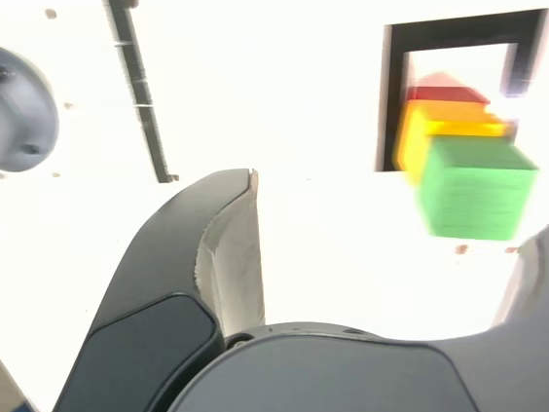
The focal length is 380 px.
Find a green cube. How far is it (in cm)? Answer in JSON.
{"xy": [478, 179], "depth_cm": 16.4}
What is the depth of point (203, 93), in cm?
28.9
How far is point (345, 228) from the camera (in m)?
0.333
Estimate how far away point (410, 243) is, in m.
0.333
